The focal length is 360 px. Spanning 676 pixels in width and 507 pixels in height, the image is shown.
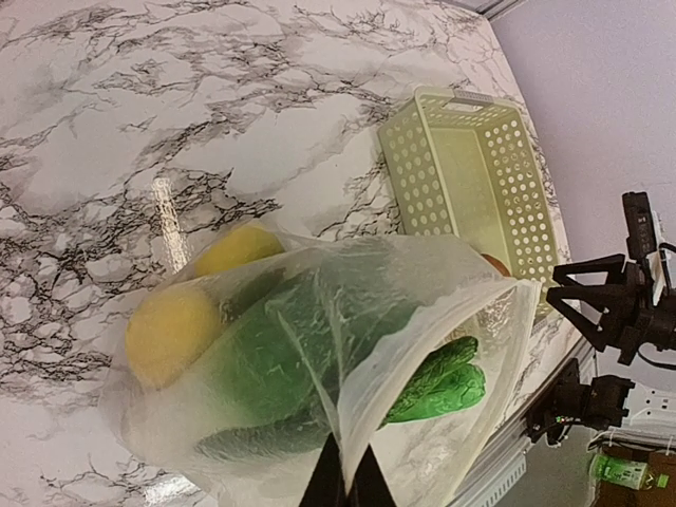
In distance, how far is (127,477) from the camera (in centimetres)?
22.8

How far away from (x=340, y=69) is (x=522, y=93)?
46.9 centimetres

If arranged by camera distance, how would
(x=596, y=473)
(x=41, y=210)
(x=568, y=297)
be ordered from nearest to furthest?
(x=41, y=210) < (x=568, y=297) < (x=596, y=473)

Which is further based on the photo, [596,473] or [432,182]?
[596,473]

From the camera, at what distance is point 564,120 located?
577 mm

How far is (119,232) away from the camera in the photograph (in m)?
0.254

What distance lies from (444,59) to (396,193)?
275mm

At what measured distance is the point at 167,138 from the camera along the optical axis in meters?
0.280

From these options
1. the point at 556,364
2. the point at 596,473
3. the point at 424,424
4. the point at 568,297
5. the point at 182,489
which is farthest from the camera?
the point at 596,473

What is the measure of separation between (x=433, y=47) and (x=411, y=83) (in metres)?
0.113

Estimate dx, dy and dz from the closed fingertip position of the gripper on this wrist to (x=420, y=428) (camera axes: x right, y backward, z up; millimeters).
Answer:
(89, -289, -144)

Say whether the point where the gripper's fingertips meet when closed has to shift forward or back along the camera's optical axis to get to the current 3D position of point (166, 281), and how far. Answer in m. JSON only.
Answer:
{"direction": "forward", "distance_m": 0.178}

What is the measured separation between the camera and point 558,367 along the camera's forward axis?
56.1 cm

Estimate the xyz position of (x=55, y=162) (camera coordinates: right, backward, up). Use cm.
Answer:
(-24.6, -22.7, 8.4)

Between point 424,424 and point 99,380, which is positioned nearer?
point 99,380

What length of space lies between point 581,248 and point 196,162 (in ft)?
2.311

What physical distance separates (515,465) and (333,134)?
568 mm

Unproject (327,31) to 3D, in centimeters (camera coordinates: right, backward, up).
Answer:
(-2.1, -38.0, 28.5)

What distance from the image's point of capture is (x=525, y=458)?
1.611 feet

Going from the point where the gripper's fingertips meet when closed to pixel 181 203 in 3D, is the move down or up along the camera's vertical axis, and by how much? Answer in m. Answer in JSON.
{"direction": "up", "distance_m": 0.103}

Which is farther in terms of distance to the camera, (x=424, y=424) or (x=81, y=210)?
(x=424, y=424)

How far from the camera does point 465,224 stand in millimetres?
451

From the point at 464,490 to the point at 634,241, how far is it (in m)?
0.394

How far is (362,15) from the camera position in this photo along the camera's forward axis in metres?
0.413

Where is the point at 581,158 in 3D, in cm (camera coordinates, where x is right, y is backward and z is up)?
(46.4, -57.4, 19.9)

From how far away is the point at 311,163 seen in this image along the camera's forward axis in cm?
35.0

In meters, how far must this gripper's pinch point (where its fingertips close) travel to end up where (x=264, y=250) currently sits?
0.182
